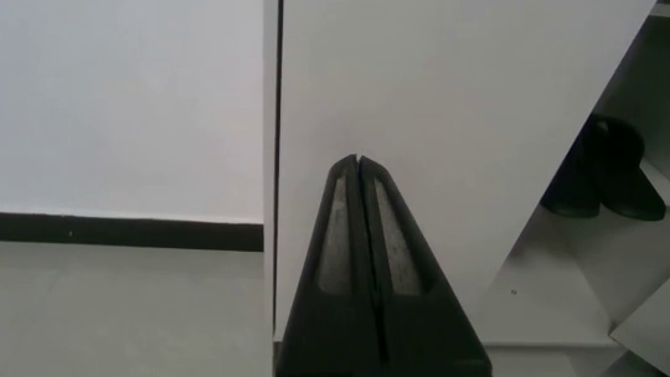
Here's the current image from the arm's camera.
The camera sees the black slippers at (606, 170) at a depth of 44.3 centimeters.
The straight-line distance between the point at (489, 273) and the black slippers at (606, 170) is 18.0 centimeters.
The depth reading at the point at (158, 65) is 49.8 centimeters.
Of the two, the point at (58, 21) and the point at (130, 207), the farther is the point at (130, 207).
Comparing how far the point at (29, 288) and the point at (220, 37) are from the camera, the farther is the point at (29, 288).
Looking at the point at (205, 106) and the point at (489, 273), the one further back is the point at (205, 106).
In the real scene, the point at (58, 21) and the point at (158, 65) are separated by 11.6 centimeters, point to point.
